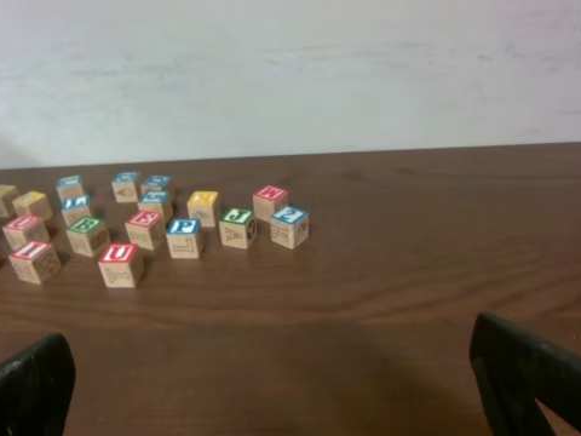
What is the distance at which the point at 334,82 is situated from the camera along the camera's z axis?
1.868 feet

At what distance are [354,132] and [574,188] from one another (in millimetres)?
288

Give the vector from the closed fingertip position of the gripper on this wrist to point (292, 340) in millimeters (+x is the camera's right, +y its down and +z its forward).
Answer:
(9, 62, 215)

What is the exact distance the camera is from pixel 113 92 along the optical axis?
55.9 centimetres

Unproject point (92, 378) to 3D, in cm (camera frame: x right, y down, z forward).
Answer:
(-14.7, 11.9, 27.9)

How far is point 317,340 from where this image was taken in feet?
1.016

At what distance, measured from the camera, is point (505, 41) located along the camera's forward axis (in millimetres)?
553

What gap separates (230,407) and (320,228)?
8.99 inches

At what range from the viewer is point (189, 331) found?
0.317 metres

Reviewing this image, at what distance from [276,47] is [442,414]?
0.472 m

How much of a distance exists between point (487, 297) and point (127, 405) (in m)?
0.299

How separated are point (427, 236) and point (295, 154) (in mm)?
267

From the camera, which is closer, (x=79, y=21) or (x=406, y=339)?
(x=406, y=339)

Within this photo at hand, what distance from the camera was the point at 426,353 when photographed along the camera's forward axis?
298 mm

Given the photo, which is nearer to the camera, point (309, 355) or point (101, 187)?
point (309, 355)

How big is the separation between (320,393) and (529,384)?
0.709 feet

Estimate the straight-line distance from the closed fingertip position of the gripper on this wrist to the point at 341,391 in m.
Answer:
0.201

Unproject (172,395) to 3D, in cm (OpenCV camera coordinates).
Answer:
(-8.3, 12.4, 26.8)

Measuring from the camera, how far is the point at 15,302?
348 mm

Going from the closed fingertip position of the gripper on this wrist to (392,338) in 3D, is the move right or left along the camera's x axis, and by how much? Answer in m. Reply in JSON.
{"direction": "right", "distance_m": 0.086}

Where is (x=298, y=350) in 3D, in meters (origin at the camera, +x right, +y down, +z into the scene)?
(0.005, 0.101, 0.302)

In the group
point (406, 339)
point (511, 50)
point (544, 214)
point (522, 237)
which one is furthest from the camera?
point (511, 50)

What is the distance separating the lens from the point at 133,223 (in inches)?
15.86

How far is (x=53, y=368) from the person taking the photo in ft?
0.257

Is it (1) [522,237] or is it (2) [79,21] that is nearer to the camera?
(1) [522,237]

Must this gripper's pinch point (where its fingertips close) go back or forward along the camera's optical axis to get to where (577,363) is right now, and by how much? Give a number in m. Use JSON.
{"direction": "back", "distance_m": 0.025}

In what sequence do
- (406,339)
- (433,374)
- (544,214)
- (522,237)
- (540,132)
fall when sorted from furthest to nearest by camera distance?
(540,132) > (544,214) > (522,237) > (406,339) > (433,374)
